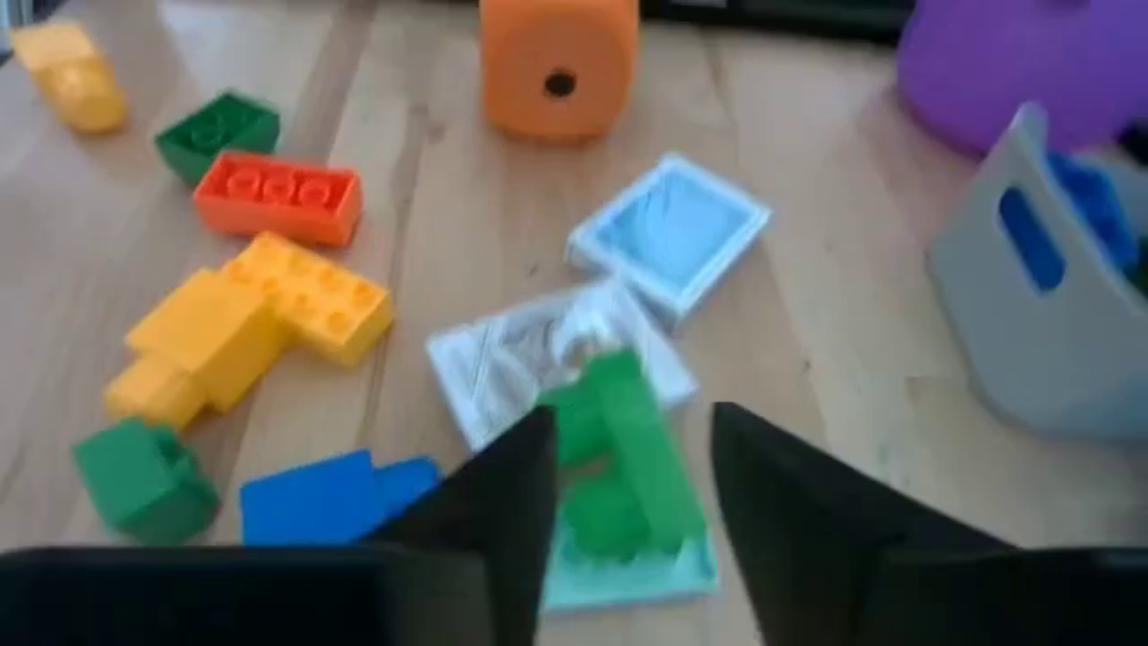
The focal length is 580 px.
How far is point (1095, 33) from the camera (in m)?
0.305
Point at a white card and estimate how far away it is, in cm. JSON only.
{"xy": [671, 232], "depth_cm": 27.9}
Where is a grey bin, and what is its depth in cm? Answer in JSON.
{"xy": [1053, 343], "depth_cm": 24.1}
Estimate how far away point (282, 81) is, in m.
0.339
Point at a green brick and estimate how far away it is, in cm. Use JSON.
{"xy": [153, 494], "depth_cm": 17.0}
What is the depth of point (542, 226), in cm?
29.7
